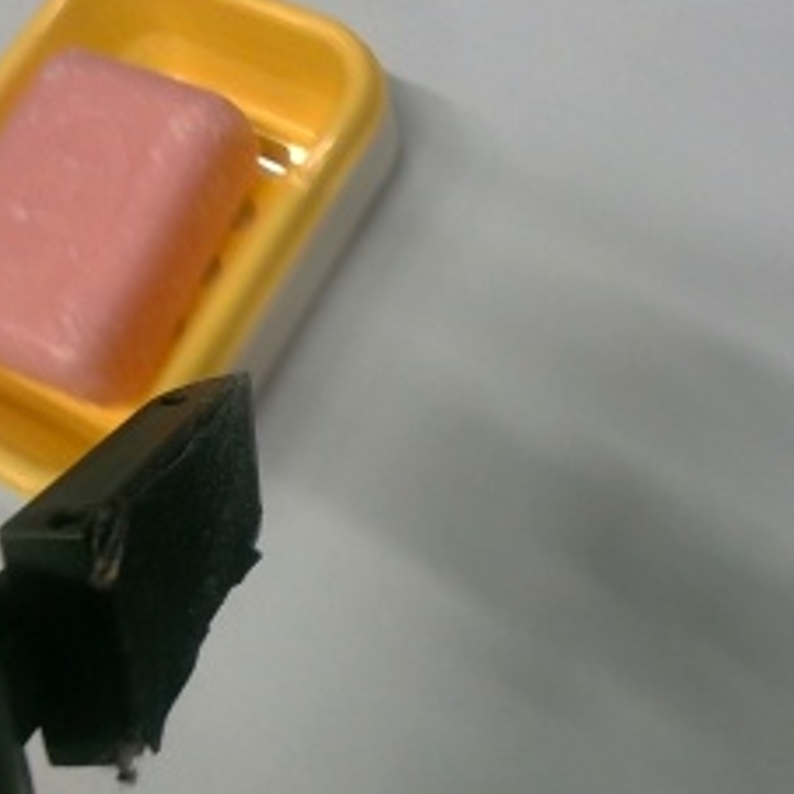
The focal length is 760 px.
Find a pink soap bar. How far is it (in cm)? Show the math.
Pixel: (82, 222)
Edges: (11, 369), (158, 75)
Size in pixels = sqrt((158 - 11)**2 + (369 - 75)**2) = 329 px
Real size ~ 7.5 cm
Depth = focal length * real size / size in pixels = 760 * 7.5 / 329 = 17.3 cm
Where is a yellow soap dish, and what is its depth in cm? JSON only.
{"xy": [313, 61], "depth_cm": 18.8}
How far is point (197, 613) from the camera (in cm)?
8.0
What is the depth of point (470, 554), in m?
0.181
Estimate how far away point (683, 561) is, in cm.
17.7
